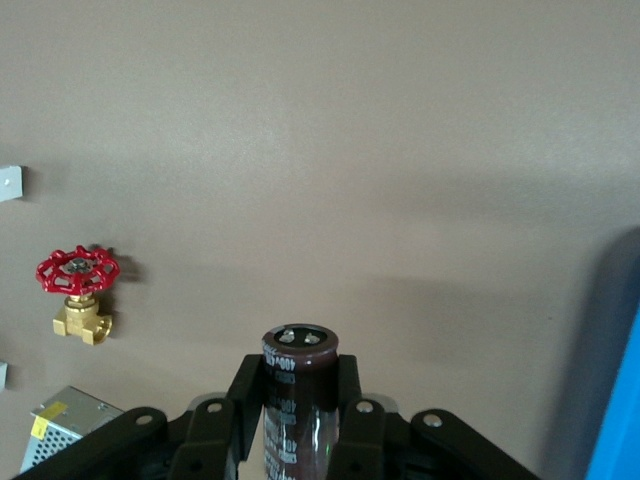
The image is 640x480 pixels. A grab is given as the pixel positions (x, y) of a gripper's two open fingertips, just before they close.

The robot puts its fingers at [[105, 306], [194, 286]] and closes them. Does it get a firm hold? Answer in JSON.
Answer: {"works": false, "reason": "misses"}

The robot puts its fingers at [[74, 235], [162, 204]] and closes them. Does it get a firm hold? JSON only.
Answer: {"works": false, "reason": "misses"}

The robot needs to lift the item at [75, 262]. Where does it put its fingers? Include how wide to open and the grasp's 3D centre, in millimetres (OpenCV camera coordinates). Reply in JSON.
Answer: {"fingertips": [[45, 244], [132, 293]], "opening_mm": 76, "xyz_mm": [-177, 19, 291]}

